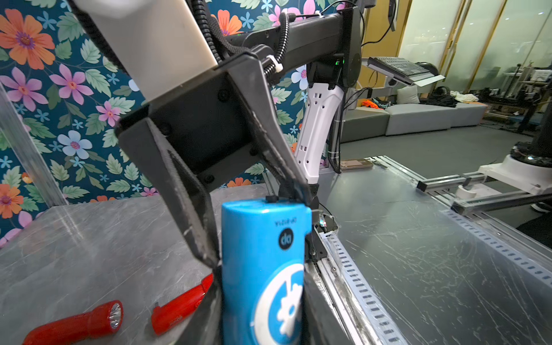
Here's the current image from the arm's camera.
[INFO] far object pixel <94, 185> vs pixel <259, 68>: Pixel <94, 185>.
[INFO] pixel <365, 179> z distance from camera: 31 inches.
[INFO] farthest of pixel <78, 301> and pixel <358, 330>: Pixel <78, 301>.
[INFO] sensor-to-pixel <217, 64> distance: 4 inches.
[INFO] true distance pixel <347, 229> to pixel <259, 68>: 21 inches.
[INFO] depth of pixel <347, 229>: 21 inches.
